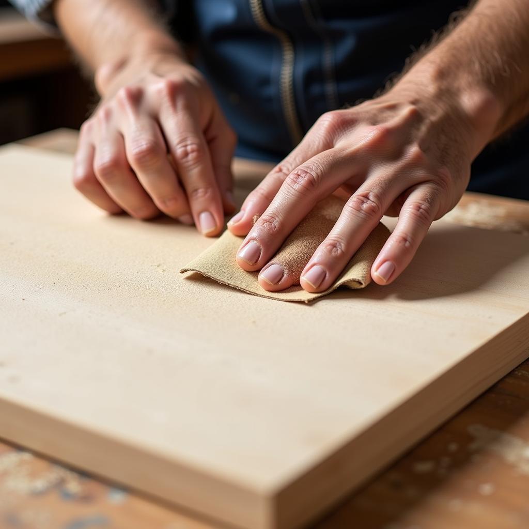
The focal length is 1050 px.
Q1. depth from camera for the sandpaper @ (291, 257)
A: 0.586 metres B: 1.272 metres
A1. A

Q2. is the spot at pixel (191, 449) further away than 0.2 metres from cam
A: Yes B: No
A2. A

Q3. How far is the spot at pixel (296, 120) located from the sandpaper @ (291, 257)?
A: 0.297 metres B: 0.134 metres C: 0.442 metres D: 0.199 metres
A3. A

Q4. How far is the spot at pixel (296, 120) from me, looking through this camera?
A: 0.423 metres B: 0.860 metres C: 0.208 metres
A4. B

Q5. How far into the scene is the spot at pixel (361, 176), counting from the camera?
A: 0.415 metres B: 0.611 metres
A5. B

